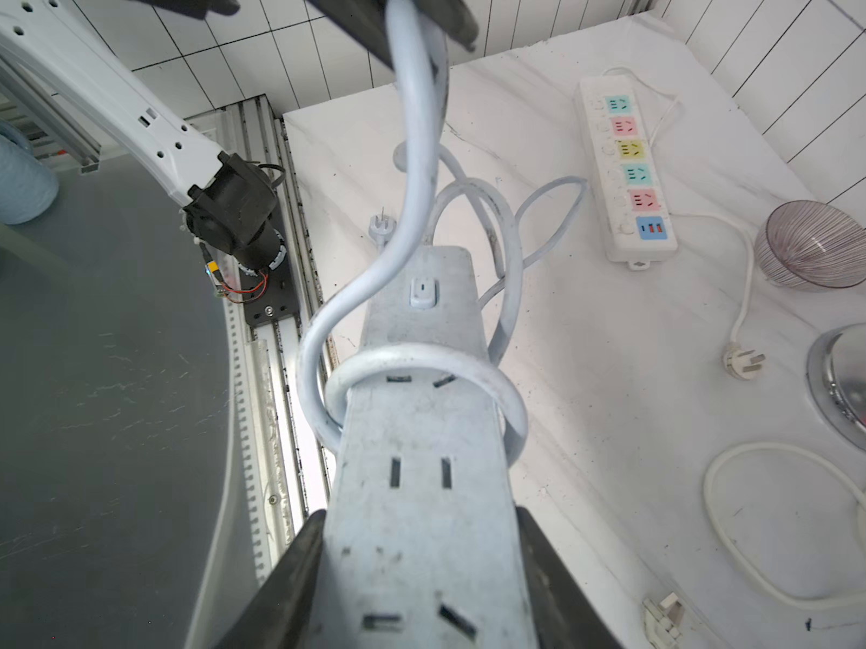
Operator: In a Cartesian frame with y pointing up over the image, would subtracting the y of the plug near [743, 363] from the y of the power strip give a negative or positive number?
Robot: positive
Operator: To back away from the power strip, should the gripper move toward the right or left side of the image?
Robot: left
